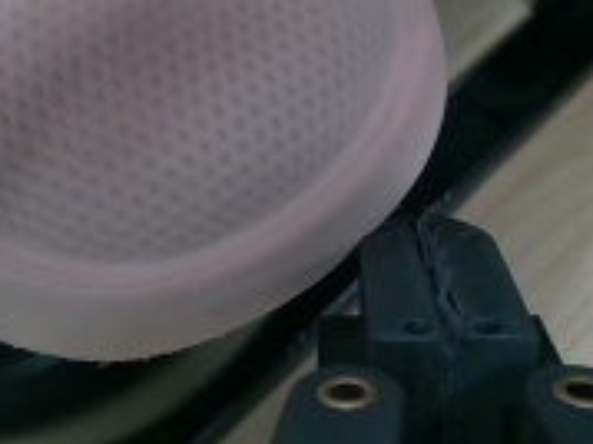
Comparing the spot at pixel (170, 306) and the spot at pixel (233, 389), the more distant object is the spot at pixel (233, 389).
The z-distance from the camera to the spot at pixel (508, 409) is 7.9 cm.
A straight line from the spot at pixel (508, 409) to the spot at pixel (482, 405) would be 0.3 cm long.
The spot at pixel (293, 160) is at a depth of 8.9 cm.
Of the two, the spot at pixel (309, 326) and the spot at pixel (61, 61), the one nearest the camera is the spot at pixel (61, 61).
From the look of it, the spot at pixel (482, 405) is 7.9 cm from the camera.
The Euclidean distance from the spot at pixel (293, 160) to the spot at pixel (170, 306) measures 2.8 cm.
